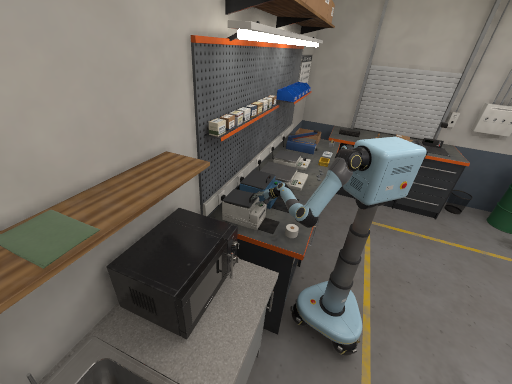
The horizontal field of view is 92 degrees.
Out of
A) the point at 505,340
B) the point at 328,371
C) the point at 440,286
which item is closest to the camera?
the point at 328,371

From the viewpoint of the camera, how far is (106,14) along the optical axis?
2.495 ft

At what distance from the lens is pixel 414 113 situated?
3553 mm

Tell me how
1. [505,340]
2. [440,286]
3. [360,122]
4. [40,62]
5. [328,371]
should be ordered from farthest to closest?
[360,122], [440,286], [505,340], [328,371], [40,62]

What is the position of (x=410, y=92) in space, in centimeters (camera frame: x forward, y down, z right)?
(345.7, -139.8, 217.1)

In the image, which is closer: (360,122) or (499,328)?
(499,328)

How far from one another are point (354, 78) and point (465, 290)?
118.07 inches

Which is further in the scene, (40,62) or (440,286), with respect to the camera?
(440,286)

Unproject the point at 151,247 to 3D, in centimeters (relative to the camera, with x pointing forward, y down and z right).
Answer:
(106.7, 24.1, -45.3)

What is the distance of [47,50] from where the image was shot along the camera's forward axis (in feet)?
2.114

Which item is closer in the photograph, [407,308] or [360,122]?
[407,308]

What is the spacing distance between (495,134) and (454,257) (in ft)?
5.911

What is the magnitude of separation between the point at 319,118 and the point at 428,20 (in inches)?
69.47

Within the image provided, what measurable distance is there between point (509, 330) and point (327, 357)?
1683mm

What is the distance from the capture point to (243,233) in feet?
5.279

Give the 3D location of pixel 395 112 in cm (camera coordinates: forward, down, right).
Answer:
(363.5, -117.4, 206.1)

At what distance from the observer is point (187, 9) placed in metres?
1.073

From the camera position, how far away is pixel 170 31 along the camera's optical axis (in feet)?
3.330

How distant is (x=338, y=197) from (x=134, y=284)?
3407 mm

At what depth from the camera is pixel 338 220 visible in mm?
3329

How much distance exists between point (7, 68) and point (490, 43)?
4.434 metres

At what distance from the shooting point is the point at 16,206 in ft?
2.188

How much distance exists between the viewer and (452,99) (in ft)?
10.854
